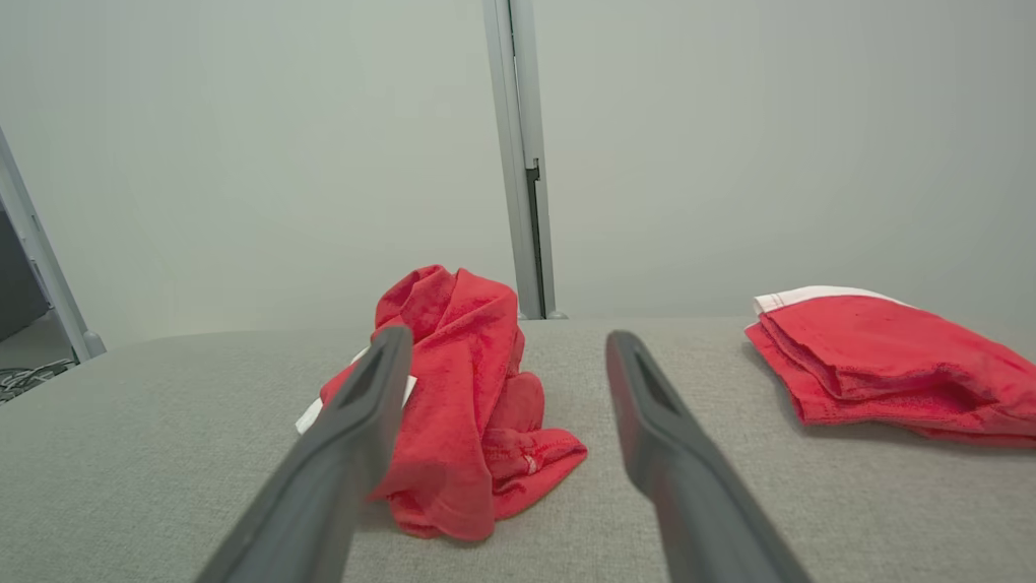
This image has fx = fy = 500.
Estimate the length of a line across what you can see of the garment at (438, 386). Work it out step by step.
Actual size ≈ 16.3 cm
Edge pixels: (393, 286), (499, 518)
Apparent size = √((499 − 393)² + (518 − 286)²) = 255 px
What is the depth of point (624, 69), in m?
0.721
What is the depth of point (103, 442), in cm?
40.3
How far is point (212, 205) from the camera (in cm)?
92.1
